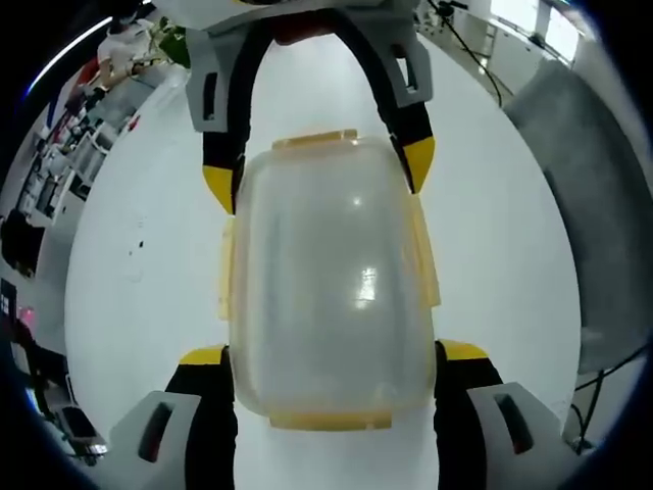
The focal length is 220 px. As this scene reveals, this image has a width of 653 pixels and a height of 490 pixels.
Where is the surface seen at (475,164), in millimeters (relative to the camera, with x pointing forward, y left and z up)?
(201, -169, 95)

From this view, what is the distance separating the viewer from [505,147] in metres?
0.206

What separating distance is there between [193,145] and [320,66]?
0.280m

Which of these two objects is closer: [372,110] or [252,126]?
[372,110]

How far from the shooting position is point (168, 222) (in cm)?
23.1

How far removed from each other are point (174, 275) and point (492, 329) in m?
0.335

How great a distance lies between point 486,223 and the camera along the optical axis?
0.177m

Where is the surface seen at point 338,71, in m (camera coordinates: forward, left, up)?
(0.300, -0.011, 0.315)

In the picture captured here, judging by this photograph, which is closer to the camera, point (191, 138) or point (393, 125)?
point (393, 125)

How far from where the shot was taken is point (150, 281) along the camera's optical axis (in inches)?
8.11

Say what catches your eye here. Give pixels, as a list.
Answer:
- white counter (133, 276)
- yellow latches (424, 253)
- clear plastic food container (329, 281)

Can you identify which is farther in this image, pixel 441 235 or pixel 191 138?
pixel 191 138

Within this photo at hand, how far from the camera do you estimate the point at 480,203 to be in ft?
0.607

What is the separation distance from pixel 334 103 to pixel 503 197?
25.3 cm

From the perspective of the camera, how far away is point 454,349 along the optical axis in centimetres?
8.4

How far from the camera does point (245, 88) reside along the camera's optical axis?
9.4cm

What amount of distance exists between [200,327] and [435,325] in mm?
220

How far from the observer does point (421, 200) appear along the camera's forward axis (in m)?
0.194
